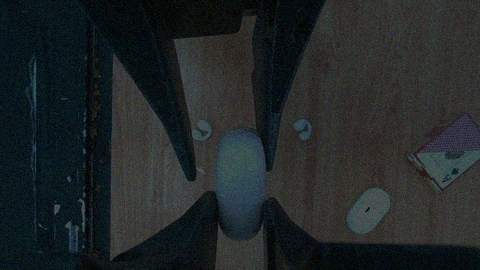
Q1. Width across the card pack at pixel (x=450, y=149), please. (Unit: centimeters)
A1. 6.7 centimetres

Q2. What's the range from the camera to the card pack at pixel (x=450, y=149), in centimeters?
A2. 38.7 centimetres

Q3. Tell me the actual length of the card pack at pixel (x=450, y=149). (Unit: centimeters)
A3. 9.5 centimetres

